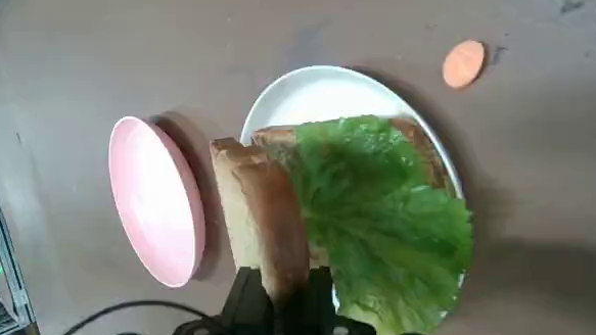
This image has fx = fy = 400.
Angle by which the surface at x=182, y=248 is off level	12°
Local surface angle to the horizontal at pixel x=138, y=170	15°
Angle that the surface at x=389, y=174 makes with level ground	22°
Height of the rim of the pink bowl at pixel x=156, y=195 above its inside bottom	2 cm
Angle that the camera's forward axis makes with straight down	48°
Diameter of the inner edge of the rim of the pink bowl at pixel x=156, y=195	19 cm
